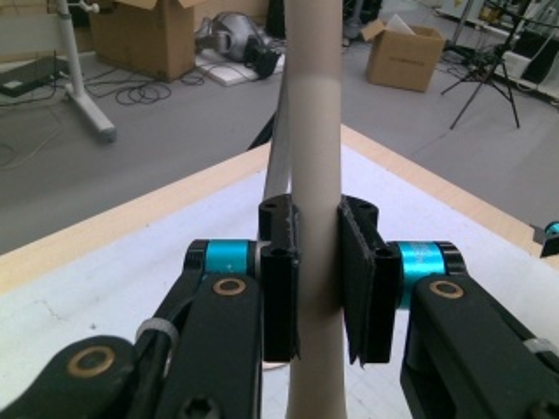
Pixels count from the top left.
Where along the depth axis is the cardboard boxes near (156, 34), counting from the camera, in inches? Approximately 81.7 in.
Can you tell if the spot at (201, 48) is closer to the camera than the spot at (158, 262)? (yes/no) No.
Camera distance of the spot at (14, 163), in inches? Approximately 59.4 in.
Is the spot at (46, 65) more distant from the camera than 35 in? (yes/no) Yes.
